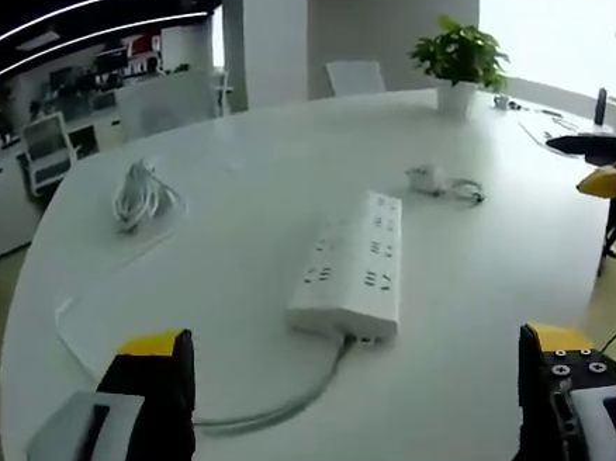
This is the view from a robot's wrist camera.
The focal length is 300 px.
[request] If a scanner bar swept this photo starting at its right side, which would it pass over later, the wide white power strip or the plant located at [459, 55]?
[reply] the wide white power strip
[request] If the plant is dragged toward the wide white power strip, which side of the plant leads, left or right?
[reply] left
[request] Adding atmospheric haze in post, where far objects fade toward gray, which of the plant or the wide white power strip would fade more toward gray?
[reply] the plant
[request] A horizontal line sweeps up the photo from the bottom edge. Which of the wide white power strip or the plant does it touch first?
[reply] the wide white power strip
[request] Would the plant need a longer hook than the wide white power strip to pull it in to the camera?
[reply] yes
